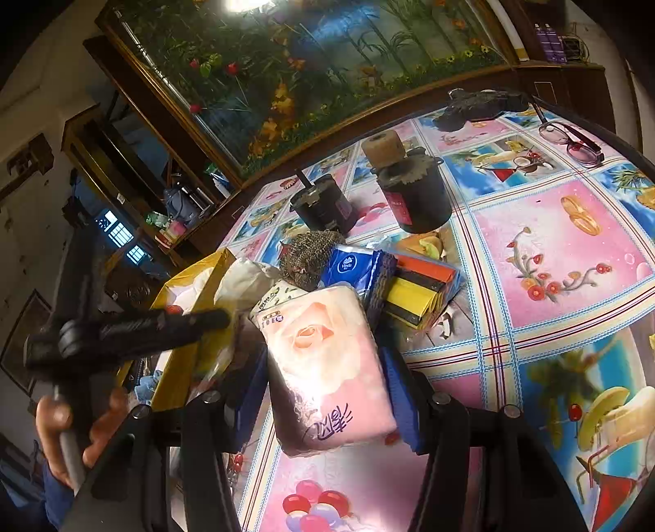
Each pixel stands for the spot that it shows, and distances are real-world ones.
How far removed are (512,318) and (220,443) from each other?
15.9cm

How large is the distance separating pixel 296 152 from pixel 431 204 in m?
1.268

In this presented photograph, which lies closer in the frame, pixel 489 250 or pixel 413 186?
pixel 489 250

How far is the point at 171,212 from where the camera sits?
1.583m

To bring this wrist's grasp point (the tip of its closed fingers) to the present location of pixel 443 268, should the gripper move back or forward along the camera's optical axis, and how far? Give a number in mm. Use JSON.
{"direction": "forward", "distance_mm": 22}

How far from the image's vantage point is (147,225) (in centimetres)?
177.8

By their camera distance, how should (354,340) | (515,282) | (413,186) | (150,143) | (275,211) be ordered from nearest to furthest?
(354,340) → (515,282) → (413,186) → (275,211) → (150,143)

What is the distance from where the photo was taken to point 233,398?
7.6 centimetres

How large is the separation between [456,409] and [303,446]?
0.064m

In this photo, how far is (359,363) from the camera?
4.05 inches

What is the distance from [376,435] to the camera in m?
0.088

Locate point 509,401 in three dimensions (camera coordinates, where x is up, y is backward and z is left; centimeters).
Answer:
(-6.1, -9.1, -9.5)

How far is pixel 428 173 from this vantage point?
0.588ft

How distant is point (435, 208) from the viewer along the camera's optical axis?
0.653ft

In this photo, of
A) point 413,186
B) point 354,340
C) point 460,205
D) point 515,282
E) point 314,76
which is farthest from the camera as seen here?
point 314,76

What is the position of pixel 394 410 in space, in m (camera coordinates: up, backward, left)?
(-0.052, -0.090, -0.029)

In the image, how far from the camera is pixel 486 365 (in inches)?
4.46

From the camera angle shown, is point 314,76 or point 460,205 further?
point 314,76

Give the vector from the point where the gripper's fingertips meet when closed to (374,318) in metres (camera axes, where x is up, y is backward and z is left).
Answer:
(0.013, -0.033, -0.033)

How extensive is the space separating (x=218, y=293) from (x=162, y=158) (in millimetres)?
2409

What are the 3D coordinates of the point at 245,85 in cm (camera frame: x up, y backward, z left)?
(112.2, -105.6, 44.5)

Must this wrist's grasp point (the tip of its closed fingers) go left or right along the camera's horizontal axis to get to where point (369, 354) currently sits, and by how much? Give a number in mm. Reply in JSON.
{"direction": "right", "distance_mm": 19}

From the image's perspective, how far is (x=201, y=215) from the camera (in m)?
1.546

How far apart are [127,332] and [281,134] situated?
1.442 meters

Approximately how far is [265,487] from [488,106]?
1.856 feet

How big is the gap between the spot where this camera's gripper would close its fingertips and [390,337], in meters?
0.059

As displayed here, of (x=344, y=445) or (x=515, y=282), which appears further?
(x=515, y=282)
